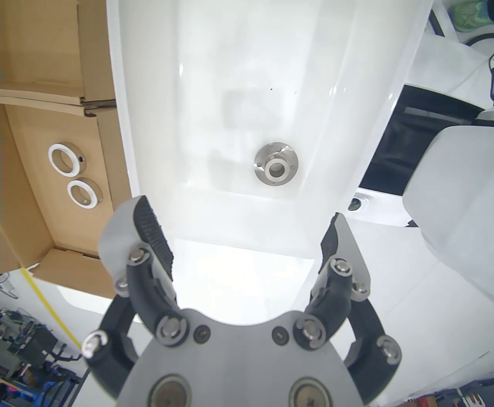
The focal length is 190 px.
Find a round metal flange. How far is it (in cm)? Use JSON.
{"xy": [276, 161], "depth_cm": 21.7}
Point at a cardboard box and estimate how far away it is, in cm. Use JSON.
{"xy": [54, 44], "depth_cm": 18.6}
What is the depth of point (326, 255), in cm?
9.9
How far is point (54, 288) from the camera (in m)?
1.737
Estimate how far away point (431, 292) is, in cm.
139.3
